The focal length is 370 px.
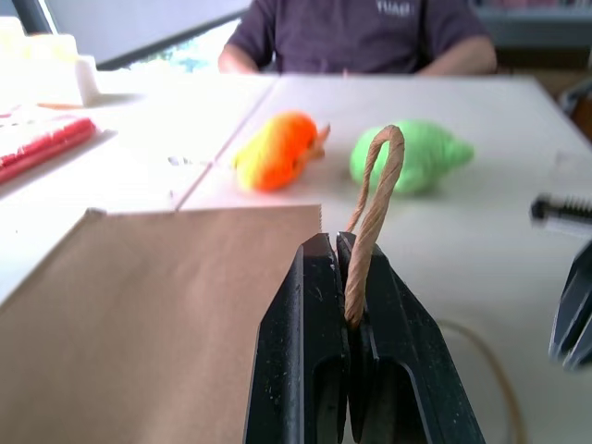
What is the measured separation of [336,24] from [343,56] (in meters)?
0.073

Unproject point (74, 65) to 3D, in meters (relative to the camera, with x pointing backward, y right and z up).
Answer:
(-0.515, -0.315, 0.225)

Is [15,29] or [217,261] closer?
[217,261]

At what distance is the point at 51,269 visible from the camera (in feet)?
0.857

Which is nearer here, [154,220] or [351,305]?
[351,305]

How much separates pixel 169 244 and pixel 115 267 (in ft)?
0.130

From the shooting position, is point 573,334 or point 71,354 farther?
point 71,354

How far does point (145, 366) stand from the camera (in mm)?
189

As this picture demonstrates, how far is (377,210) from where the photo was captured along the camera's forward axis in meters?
0.067

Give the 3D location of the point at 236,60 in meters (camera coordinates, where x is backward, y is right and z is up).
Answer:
(-0.870, -0.141, 0.388)

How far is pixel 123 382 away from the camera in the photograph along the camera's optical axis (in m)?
0.185

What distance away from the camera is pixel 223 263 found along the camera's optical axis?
0.249 meters

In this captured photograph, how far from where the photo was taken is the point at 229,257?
25.4 centimetres

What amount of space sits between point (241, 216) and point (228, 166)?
104mm

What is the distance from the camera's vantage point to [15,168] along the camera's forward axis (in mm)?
376

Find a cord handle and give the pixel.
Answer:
(375, 199)

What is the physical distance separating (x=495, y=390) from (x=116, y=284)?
231 mm

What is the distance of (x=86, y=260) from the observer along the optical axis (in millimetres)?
263
